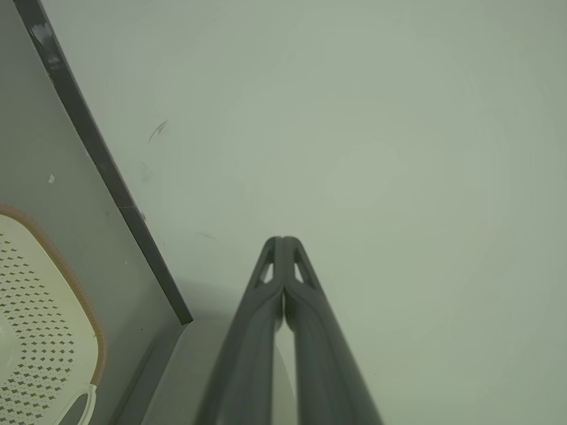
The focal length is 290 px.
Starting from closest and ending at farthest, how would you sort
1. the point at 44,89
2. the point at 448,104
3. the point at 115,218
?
the point at 448,104 → the point at 44,89 → the point at 115,218

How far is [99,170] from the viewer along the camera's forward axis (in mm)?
635

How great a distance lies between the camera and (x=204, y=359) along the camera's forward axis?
24.56 inches

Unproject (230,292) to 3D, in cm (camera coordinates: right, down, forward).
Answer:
(-14.5, 22.5, 79.8)

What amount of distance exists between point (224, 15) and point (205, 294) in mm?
674

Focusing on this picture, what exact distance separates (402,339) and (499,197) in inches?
18.83

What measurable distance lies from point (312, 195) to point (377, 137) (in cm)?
16.5

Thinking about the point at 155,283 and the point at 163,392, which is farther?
the point at 155,283

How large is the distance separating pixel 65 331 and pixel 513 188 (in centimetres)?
77.9

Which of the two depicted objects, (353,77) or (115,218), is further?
(115,218)

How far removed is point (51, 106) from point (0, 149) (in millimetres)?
138

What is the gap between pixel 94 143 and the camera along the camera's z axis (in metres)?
0.601

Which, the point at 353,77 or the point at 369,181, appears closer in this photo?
the point at 353,77

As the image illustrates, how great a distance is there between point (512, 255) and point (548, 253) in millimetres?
68

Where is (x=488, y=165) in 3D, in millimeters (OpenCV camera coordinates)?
(359, -82, 487)

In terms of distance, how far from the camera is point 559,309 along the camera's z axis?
2.054ft

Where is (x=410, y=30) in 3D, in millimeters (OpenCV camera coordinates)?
(185, -265, 414)

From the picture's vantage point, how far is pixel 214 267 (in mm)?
757

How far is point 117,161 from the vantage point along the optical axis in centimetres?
62.4

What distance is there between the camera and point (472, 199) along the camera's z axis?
527 mm

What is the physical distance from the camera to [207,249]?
2.377 ft

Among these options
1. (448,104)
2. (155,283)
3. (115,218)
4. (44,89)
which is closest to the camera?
(448,104)

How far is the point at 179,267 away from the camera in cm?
77.7
